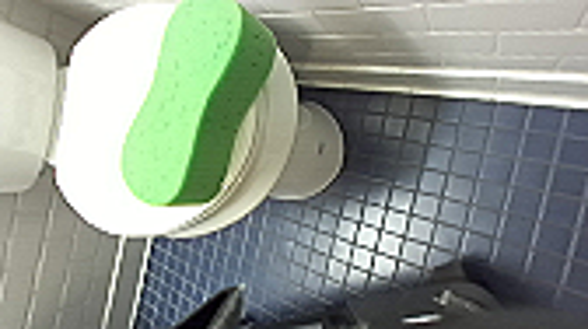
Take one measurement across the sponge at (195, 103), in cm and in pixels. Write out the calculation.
Real size ≈ 10.5 cm
Edge pixels: (152, 87), (241, 121)
Size in the image = √((241 - 152)² + (121 - 87)²) = 95 px
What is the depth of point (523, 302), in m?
0.55
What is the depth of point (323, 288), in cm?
76.0
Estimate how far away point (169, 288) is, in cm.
104.8
